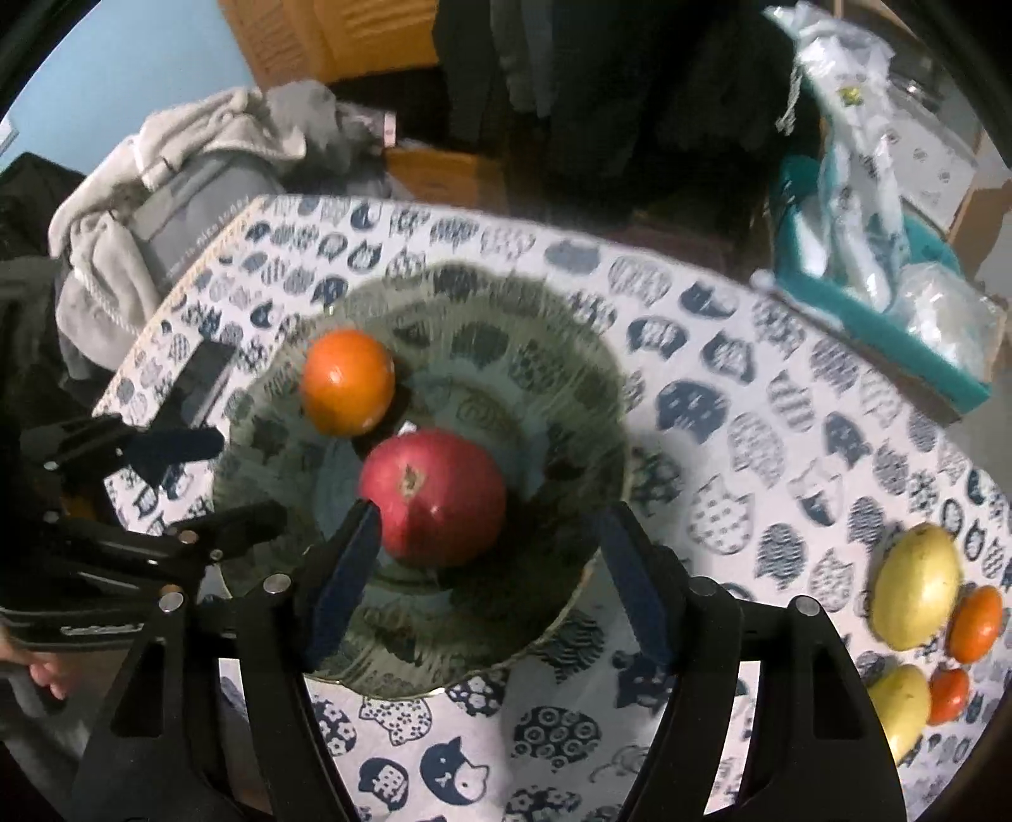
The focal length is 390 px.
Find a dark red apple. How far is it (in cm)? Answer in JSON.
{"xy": [437, 486], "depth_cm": 16.2}
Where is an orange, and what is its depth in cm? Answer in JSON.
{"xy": [349, 380], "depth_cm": 21.5}
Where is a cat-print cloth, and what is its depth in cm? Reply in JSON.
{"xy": [778, 463], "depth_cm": 17.3}
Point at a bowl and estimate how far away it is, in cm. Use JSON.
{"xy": [497, 363], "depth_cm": 25.6}
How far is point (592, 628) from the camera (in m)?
0.152
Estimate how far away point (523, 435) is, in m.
0.225
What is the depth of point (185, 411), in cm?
28.5
